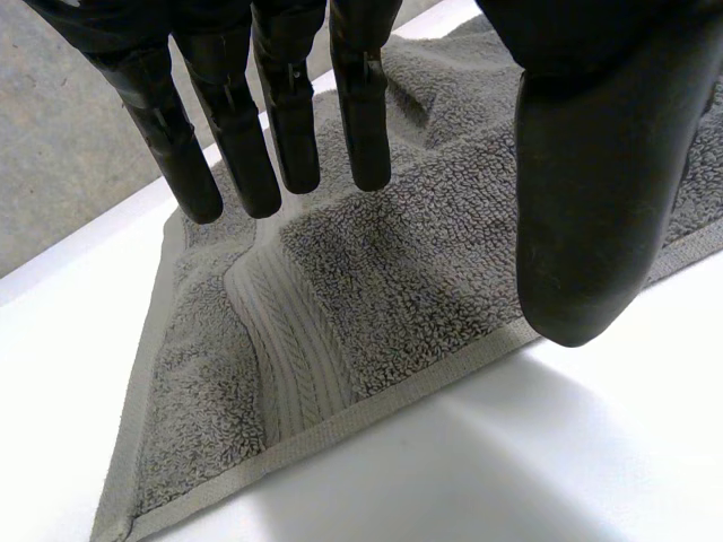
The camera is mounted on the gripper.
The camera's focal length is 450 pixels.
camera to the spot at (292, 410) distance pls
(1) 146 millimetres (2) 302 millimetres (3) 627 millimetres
1
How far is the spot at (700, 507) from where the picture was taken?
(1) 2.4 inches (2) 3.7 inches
2
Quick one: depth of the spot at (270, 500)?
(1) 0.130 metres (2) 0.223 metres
1
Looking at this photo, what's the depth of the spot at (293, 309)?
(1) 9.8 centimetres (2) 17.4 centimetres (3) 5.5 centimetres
2
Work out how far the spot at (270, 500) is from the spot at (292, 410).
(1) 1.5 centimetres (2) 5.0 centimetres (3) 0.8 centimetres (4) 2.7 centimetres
4
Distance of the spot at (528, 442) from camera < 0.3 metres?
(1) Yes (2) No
1
